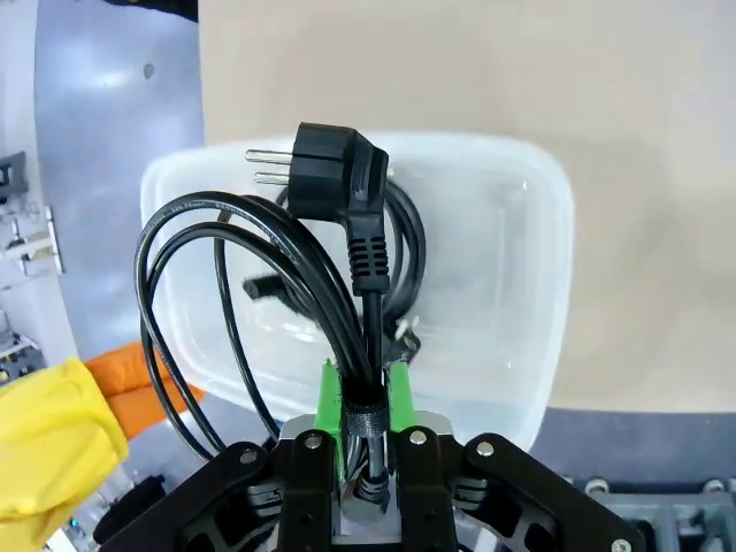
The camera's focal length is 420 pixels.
Prompt: How far away from the viewer does pixel <39, 388> sit (centimetres)?
Response: Approximately 87.5 centimeters.

Prompt: The bin @ <551, 265> and pixel <237, 291>: distance (centimetres)?
Response: Looks like 32.5 centimeters.

Prompt: What's the range from the camera to pixel <522, 215> (centimetres)?
Response: Depth: 30.8 centimeters.

Prompt: I'm wondering how far pixel <175, 23> is from pixel <16, 290>. Answer in centimetres.
Response: Estimated: 306.3 centimeters.

Prompt: Does the camera see the bin @ <551, 265> from a shorter distance than pixel <197, 156>?
Response: yes

Prompt: Report the depth value at pixel <475, 403>. Answer in centimetres.
Response: It's 33.3 centimeters away.

Prompt: How much depth separates pixel <237, 291> from pixel <16, 290> (centimetres)?
Response: Around 245.8 centimeters deeper.

Prompt: How far away from the viewer does pixel <175, 23> sit (centimetres)?
Response: Its depth is about 144.7 centimeters.

